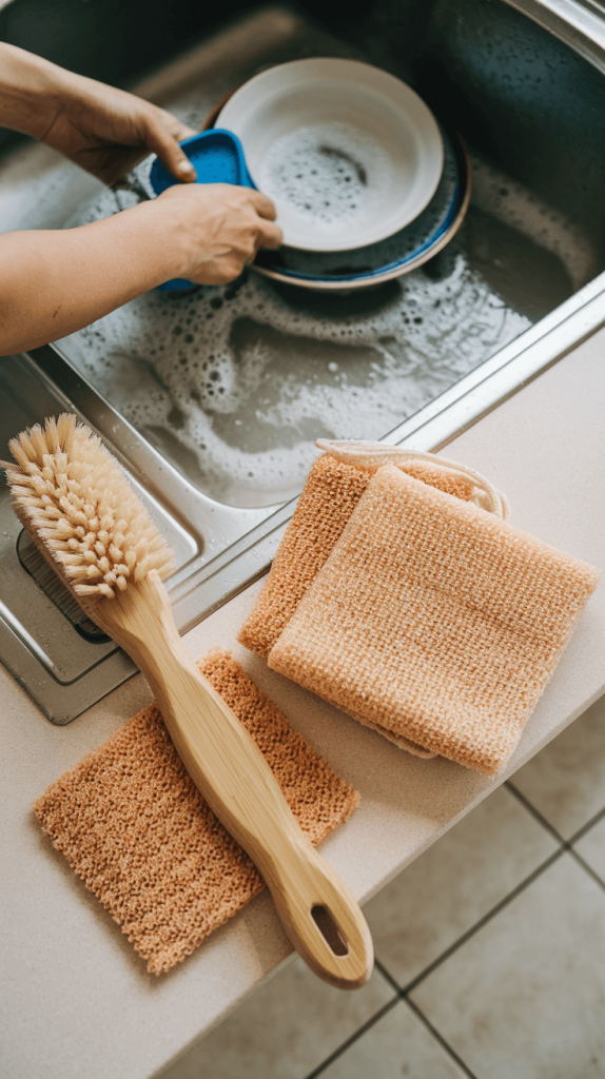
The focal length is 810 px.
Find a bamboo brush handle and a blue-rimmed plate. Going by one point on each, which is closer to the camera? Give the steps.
Bamboo brush handle: at (242, 788), depth ≈ 42.5 cm
Blue-rimmed plate: at (387, 249), depth ≈ 65.7 cm
Compare the depths: 42.5 < 65.7
Closer to the camera: bamboo brush handle
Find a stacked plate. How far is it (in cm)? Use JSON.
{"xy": [348, 171], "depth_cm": 69.0}
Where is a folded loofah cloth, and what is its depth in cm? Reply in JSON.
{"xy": [418, 609], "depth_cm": 44.0}
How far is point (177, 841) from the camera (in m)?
0.43
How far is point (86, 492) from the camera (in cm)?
44.4
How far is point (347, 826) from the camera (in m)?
0.44
